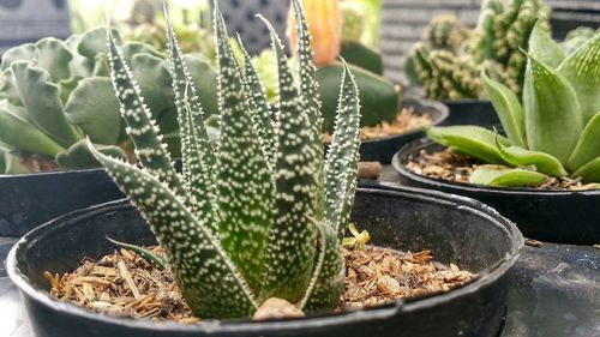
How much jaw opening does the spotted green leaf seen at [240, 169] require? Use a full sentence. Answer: The real-world width of the spotted green leaf seen at [240, 169] is close to 1.3 cm.
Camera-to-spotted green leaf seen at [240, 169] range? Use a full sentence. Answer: The distance between the lens and the spotted green leaf seen at [240, 169] is 26.7 cm.
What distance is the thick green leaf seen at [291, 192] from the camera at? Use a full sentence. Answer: The thick green leaf seen at [291, 192] is at a depth of 26.3 cm.
